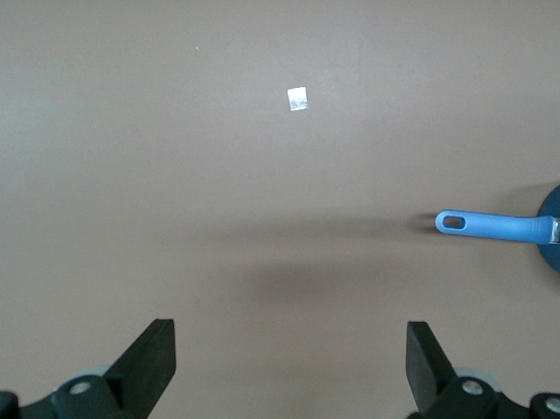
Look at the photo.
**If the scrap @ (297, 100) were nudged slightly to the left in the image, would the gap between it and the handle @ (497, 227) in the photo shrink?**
no

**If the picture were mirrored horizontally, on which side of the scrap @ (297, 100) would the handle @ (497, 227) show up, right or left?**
left

